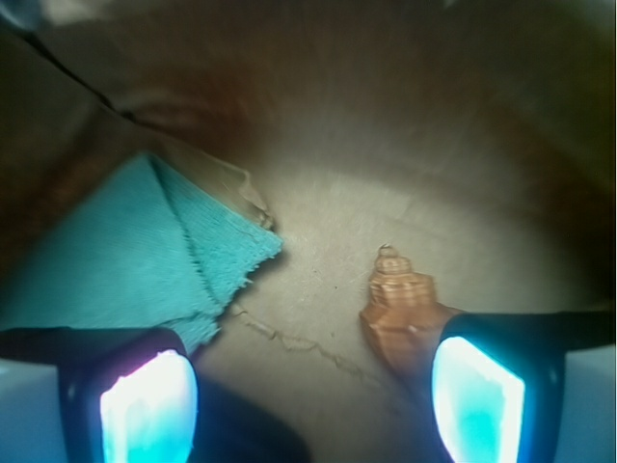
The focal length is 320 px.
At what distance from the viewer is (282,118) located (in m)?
0.132

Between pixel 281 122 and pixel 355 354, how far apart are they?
0.098m

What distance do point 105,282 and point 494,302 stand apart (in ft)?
0.489

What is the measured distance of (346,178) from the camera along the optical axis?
0.132 m

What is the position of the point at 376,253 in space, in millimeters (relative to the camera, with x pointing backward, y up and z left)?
(-125, -7, -33)

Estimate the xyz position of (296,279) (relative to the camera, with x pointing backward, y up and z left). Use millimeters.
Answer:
(-128, -17, -1)

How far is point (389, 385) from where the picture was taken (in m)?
0.113

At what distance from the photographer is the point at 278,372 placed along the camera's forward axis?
121mm

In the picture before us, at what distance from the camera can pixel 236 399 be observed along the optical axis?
120mm

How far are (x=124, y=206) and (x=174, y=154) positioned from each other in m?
0.031

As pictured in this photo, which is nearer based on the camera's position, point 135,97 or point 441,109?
point 441,109

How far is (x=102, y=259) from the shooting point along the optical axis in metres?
0.127

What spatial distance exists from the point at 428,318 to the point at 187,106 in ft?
0.417

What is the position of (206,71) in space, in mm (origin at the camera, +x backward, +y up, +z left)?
(-121, 64, 34)

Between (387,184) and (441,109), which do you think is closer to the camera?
(441,109)

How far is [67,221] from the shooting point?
0.130 m

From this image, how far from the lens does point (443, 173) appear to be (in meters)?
0.120

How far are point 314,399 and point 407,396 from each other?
3.4 centimetres

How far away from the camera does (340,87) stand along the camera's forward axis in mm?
114

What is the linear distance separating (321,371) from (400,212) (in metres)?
0.069
